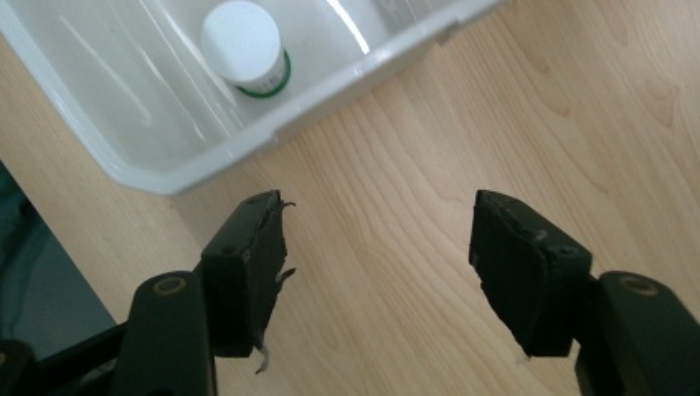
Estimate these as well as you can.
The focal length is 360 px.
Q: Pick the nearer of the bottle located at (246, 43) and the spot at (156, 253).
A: bottle located at (246, 43)
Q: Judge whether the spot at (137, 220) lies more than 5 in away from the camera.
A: Yes
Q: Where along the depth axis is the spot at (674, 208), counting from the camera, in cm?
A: 26.2
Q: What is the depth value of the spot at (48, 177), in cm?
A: 23.8
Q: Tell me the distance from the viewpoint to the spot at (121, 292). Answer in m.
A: 0.249
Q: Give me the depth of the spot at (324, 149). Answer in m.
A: 0.245
